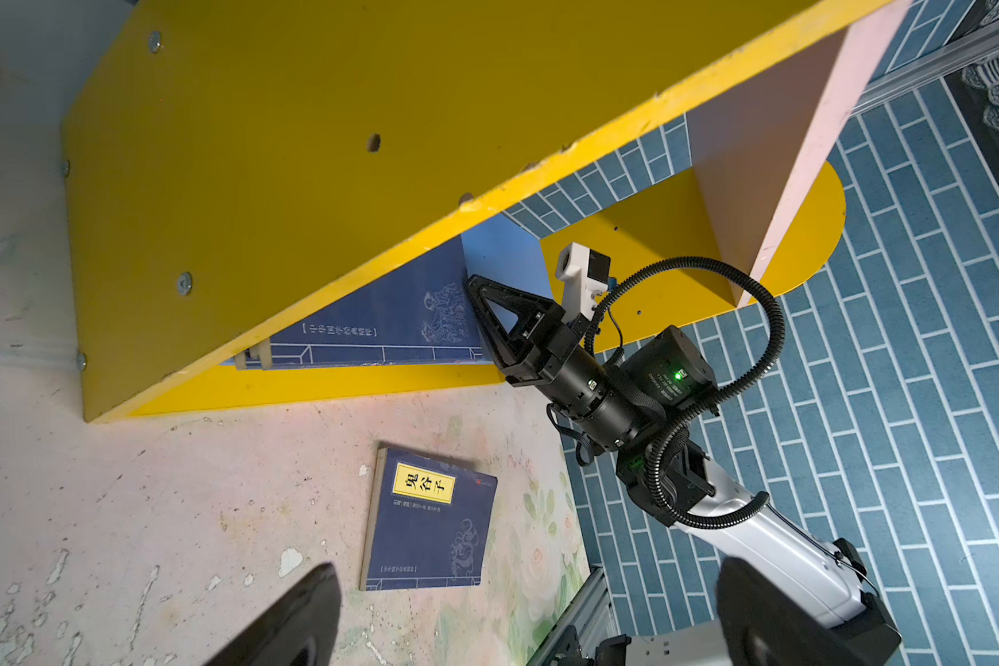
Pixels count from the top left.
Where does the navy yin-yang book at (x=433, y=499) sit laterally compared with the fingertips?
4.3 inches to the left
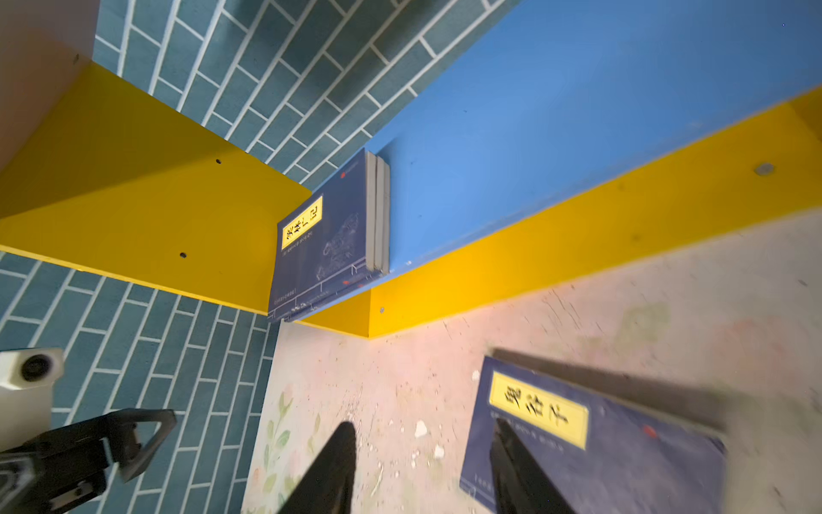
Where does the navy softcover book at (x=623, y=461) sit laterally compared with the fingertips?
6.1 inches to the right
